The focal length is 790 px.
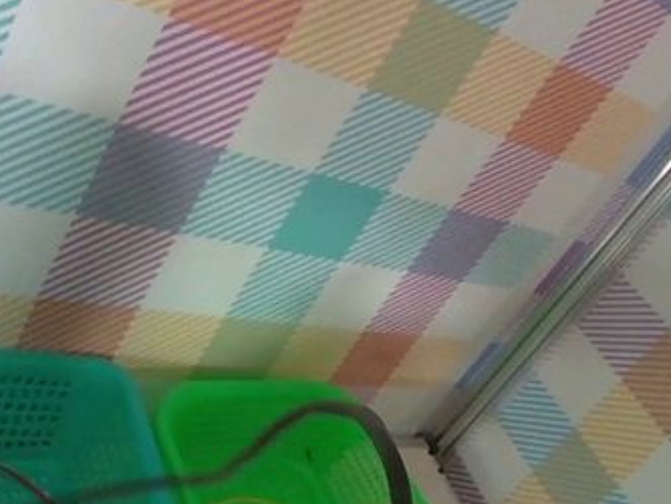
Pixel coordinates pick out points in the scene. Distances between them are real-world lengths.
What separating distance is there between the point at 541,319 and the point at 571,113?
0.308m

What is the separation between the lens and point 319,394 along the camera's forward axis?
86.3 centimetres

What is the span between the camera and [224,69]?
1.905ft

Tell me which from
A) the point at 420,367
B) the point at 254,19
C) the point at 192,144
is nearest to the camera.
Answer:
the point at 254,19

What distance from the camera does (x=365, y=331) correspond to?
873 millimetres

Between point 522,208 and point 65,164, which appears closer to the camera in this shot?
point 65,164

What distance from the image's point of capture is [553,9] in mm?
664

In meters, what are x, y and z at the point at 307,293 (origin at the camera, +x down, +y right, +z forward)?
(0.041, -0.027, 0.789)

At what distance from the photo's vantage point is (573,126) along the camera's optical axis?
0.777m

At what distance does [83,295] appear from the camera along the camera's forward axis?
67.4cm

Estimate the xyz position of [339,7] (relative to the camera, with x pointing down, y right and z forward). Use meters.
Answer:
(-0.180, 0.004, 0.583)

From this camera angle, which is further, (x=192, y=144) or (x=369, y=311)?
(x=369, y=311)

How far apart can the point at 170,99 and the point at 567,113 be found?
391 mm

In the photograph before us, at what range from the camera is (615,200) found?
0.900m

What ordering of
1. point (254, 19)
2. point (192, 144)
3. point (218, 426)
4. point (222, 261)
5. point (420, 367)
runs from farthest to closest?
point (420, 367), point (218, 426), point (222, 261), point (192, 144), point (254, 19)

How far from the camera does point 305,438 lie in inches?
34.67

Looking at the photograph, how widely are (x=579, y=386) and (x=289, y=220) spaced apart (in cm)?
46.3

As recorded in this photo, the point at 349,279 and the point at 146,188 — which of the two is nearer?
the point at 146,188

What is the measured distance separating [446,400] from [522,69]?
0.510 metres

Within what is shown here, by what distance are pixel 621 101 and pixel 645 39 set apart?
0.234 feet

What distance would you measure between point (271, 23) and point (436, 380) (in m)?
0.574

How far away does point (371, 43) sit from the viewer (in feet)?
2.016

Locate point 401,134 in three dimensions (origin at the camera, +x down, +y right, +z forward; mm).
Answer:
(-103, 59, 694)
